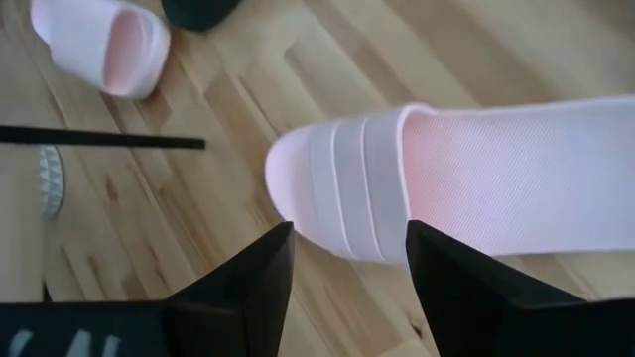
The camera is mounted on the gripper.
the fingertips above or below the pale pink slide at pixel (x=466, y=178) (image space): below
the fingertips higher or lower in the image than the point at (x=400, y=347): higher
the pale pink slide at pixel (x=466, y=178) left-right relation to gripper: right
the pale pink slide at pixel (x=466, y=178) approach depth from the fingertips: 112 mm
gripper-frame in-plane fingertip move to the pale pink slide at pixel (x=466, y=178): right by 87 mm and down by 21 mm
